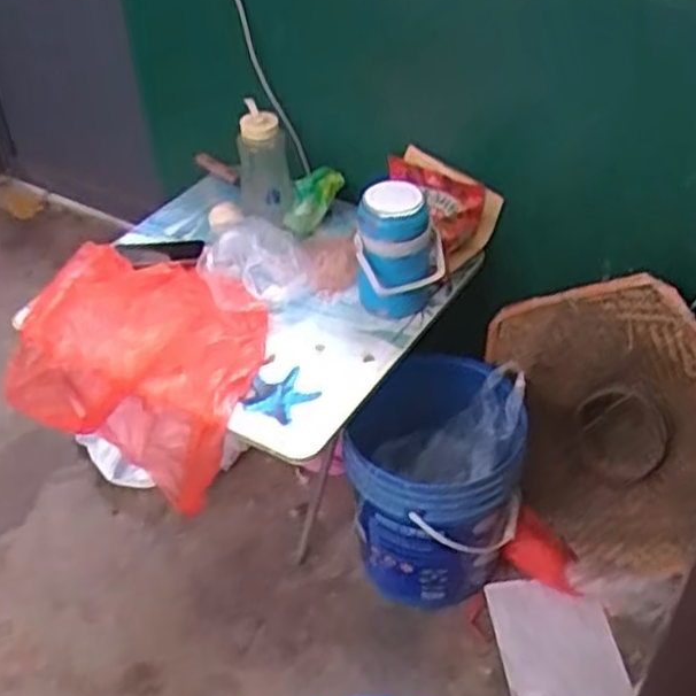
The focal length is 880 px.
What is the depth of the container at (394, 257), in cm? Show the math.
Edges: (391, 179), (401, 318)
Real size ≈ 24.5 cm
Apparent size = sqrt((401 - 391)^2 + (318 - 179)^2) = 139 px
Depth = focal length * real size / apparent size = 880 * 24.5 / 139 = 155.1 cm
